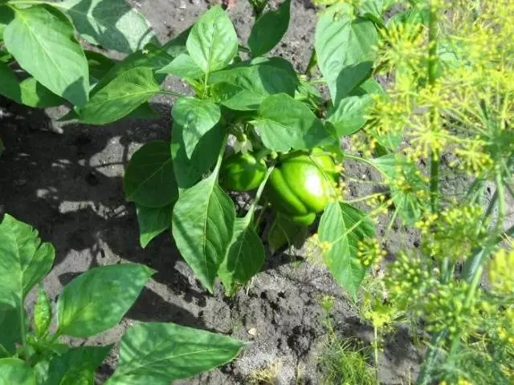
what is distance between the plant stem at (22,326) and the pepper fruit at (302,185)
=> 13.2 inches
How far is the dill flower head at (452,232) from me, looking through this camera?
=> 34.4 inches
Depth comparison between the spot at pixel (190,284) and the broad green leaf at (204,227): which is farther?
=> The spot at pixel (190,284)
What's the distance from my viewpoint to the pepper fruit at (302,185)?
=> 44.2 inches
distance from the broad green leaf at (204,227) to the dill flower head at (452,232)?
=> 13.3 inches
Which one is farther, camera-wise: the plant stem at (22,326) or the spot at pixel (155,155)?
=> The spot at pixel (155,155)
